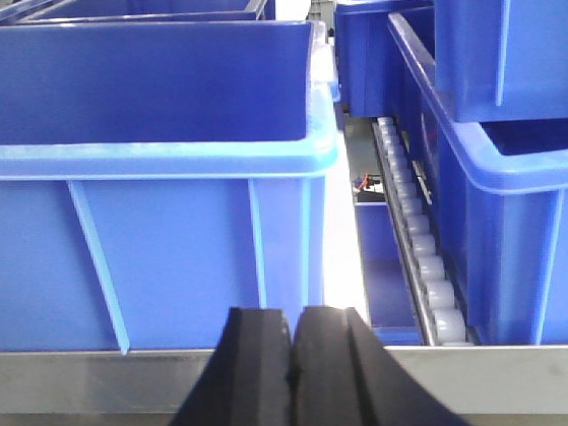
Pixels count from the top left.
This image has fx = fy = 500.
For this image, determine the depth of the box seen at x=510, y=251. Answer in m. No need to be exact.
0.32 meters from the camera.
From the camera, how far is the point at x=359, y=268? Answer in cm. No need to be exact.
The camera is 45 centimeters from the point at x=359, y=268.
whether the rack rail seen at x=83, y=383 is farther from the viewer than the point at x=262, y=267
Yes
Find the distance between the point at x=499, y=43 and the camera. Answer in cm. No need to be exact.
Looks like 30 centimeters.
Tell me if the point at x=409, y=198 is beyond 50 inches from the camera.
No
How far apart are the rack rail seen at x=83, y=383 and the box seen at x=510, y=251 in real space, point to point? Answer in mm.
My estimate is 314 millimeters.
